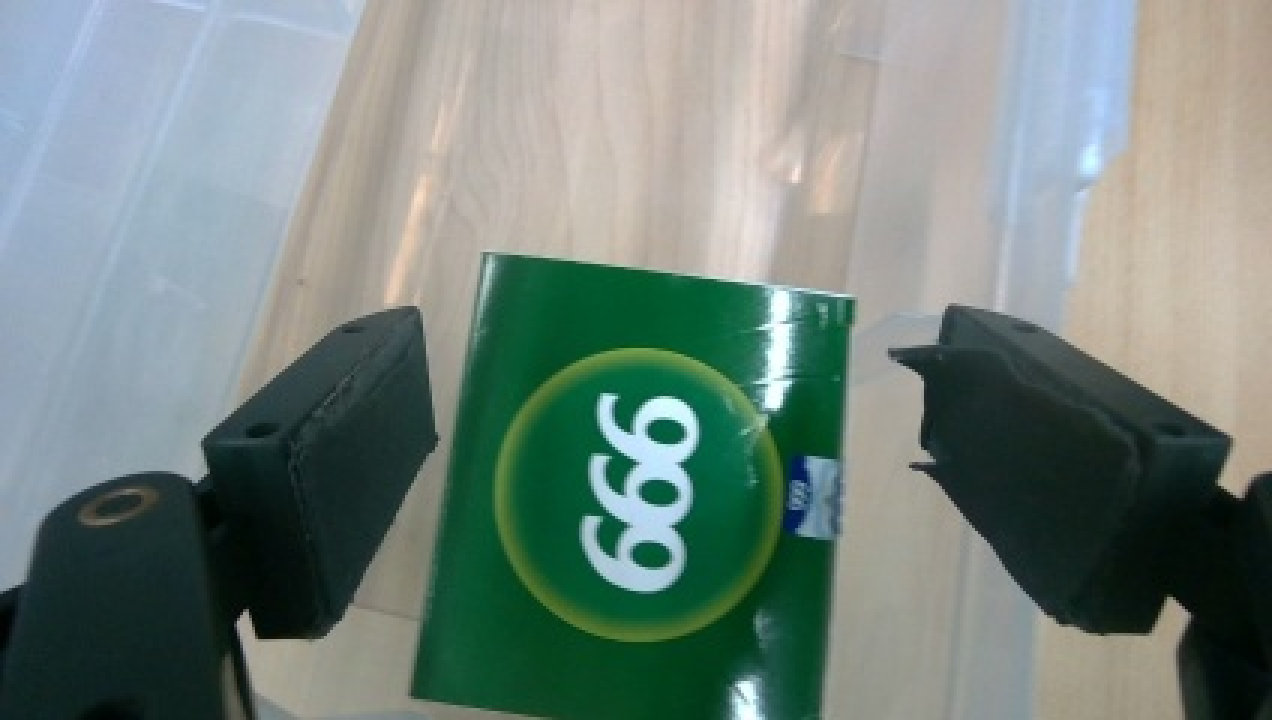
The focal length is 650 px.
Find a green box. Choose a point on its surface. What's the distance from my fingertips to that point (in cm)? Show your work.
Where the fingertips would meet: pixel (695, 397), depth ≈ 11.2 cm
Green box: pixel (628, 592), depth ≈ 11.9 cm
Forward = object depth - fingertip depth = 11.9 - 11.2 = 0.7 cm
Right of the fingertips ≈ -1.2 cm
Down from the fingertips ≈ 3.6 cm
Total distance = √(forward² + right² + down²) = √(0.7² + (-1.2)² + 3.6²) = 3.9 cm
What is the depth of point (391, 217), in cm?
21.4
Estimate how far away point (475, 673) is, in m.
0.116
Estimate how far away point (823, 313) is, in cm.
12.9
